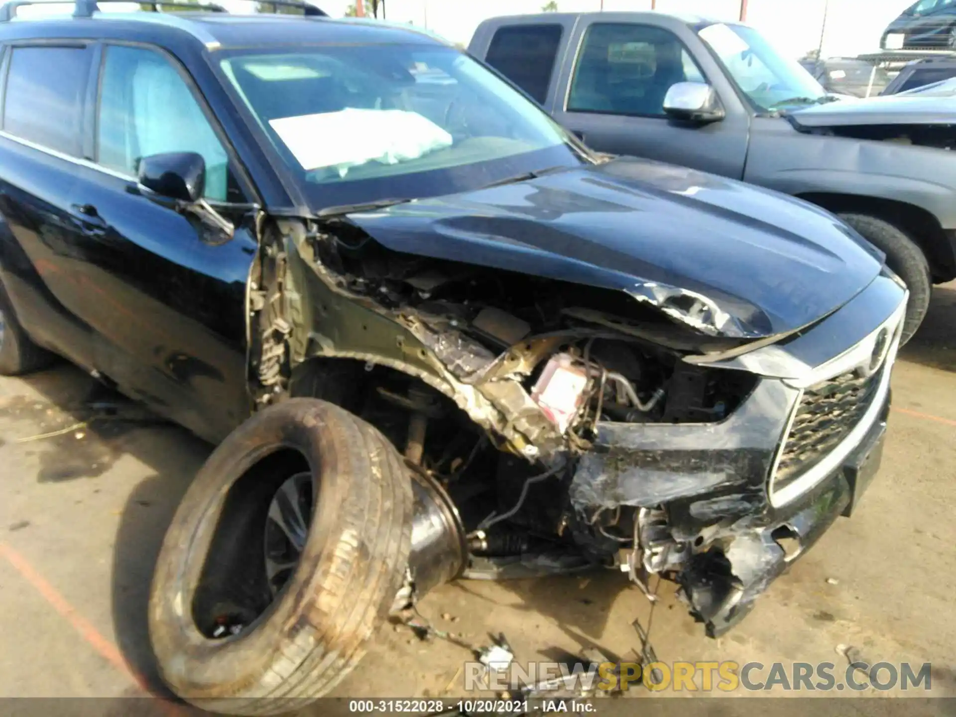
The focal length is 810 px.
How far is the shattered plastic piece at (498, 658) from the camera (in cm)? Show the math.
Edge pixels: (482, 651), (510, 665)
Real span ~ 9.7 cm
Span in pixels = sqrt((510 - 482)**2 + (665 - 651)**2) = 31 px
Depth = focal length * real span / span in pixels = 810 * 9.7 / 31 = 253.5 cm
